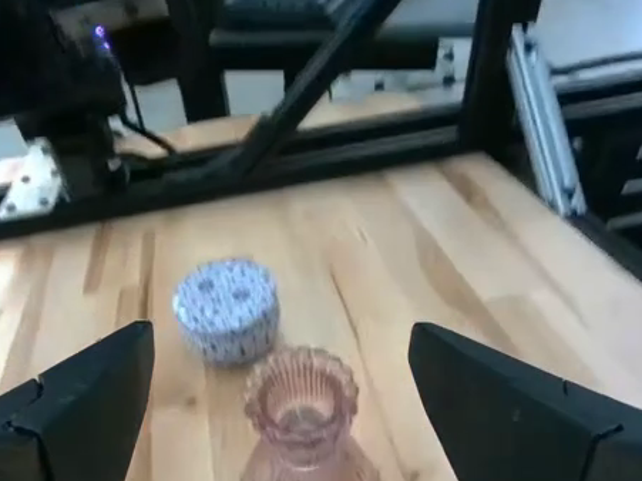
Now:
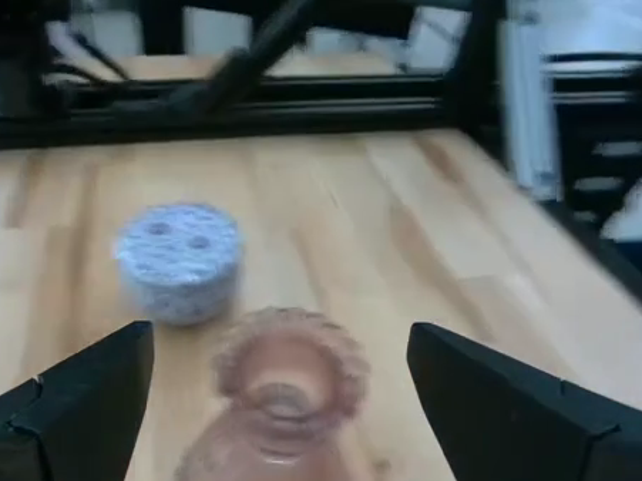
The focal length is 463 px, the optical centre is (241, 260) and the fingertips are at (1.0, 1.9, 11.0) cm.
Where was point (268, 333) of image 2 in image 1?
[284, 367]
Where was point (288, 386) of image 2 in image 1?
[305, 408]
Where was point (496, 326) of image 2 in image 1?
[524, 345]
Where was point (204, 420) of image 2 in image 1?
[250, 451]
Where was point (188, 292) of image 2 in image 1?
[233, 337]
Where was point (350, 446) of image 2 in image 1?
[381, 459]
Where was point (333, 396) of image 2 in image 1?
[336, 409]
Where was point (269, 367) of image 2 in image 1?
[289, 394]
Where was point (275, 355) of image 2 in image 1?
[292, 384]
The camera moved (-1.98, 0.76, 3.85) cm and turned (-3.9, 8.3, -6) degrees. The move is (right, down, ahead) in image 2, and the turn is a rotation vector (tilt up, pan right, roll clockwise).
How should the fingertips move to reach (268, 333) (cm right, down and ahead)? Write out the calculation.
Match in image 1: (284, 367)
Lens distortion: small
With the camera's turn undone = (284, 367) rotated by (3.9, -8.3, 6) degrees = (207, 335)
Parallax in x = 207 - 268 = -61 px
Pixels from centre = 207 - 241 = -34 px
Depth = (focal length · move right - pixels from centre · move ahead) / parallax = (463 · (-1.98) - (-34) · 3.85) / (-61) = (-916.74 - (-130.9)) / (-61) = -785.84 / (-61) = 12.9 cm
Right of the camera = (x - centre x) · depth / focal length = (268 - 241) · 12.9 / 463 = 0.8 cm
Down from the camera = (y - centre y) · depth / focal length = (333 - 260) · 12.9 / 463 = 2.0 cm
Offset = (right, down, depth) - fingertips = (0.8, 2.0, 12.9) - (1.0, 1.9, 11.0) = (-0.2, 0.1, 1.9) cm
Would closing now pinch that exact spot? no
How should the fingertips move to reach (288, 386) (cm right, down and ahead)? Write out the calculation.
Match in image 1: (305, 408)
Lens distortion: small
With the camera's turn undone = (305, 408) rotated by (3.9, -8.3, 6) degrees = (223, 375)
Parallax in x = 223 - 288 = -65 px
Pixels from centre = 223 - 241 = -18 px
Depth = (focal length · move right - pixels from centre · move ahead) / parallax = (463 · (-1.98) - (-18) · 3.85) / (-65) = (-916.74 - (-69.3)) / (-65) = -847.44 / (-65) = 13.0 cm
Right of the camera = (x - centre x) · depth / focal length = (288 - 241) · 13.0 / 463 = 1.3 cm
Down from the camera = (y - centre y) · depth / focal length = (386 - 260) · 13.0 / 463 = 3.5 cm
Offset = (right, down, depth) - fingertips = (1.3, 3.5, 13.0) - (1.0, 1.9, 11.0) = (0.3, 1.6, 2.0) cm
Would closing now pinch that exact spot? no
